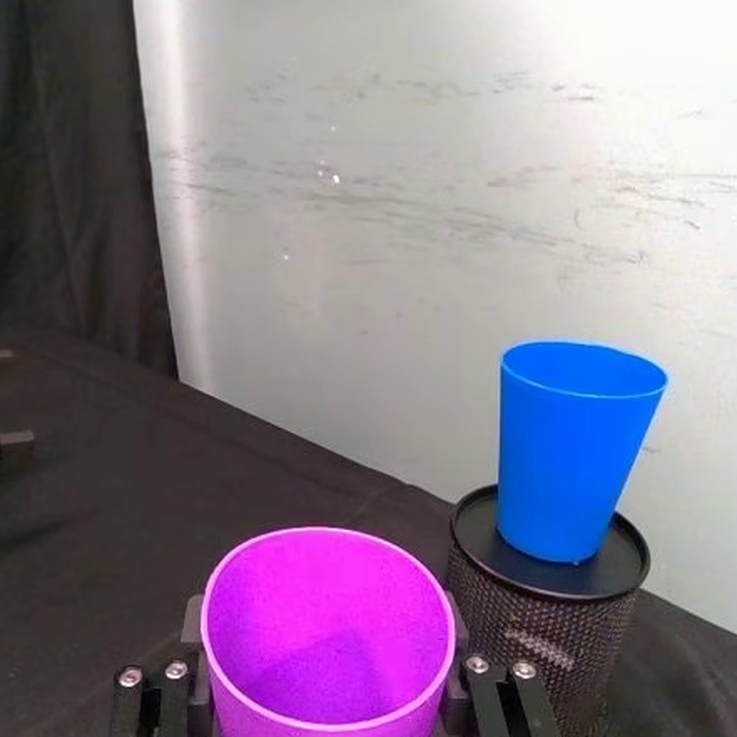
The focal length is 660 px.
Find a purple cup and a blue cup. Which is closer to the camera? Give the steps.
Purple cup: pixel (328, 627), depth ≈ 16.6 cm
Blue cup: pixel (580, 401), depth ≈ 24.0 cm
Compare the depths: 16.6 < 24.0
Answer: purple cup
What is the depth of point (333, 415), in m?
0.95
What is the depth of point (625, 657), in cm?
35.0
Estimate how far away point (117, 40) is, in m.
0.86
